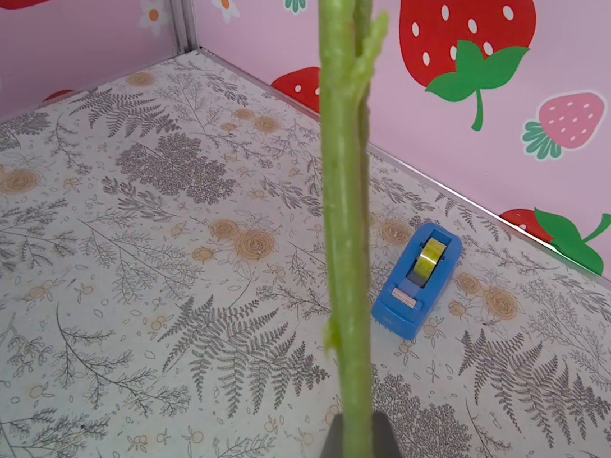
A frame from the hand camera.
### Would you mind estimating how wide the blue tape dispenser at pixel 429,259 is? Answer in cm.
5.4 cm

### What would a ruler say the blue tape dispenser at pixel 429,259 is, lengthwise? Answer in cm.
12.2 cm

